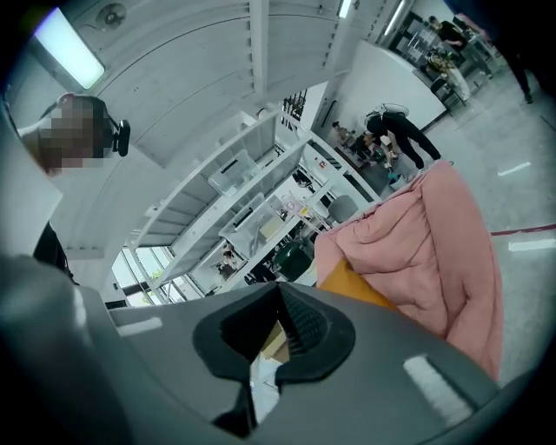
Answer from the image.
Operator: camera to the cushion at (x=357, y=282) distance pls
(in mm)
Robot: It's 394 mm away.
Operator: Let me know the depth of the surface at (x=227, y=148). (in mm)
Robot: The surface at (x=227, y=148) sits about 1004 mm away.
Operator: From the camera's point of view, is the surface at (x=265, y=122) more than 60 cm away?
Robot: yes
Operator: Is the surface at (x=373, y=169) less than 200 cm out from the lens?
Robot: no
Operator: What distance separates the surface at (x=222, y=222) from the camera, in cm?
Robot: That's 108.4 cm.
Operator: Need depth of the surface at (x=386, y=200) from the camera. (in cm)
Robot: Its depth is about 37.7 cm.
